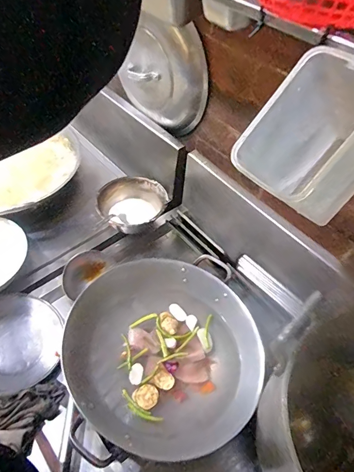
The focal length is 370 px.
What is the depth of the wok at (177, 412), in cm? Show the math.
Edges: (61, 359), (265, 359)
True size ≈ 38.9 cm
Size in the image = 265 − 61 = 204 px
Distance from the camera = focal length × true size / size in the image = 370 × 38.9 / 204 = 70.6 cm
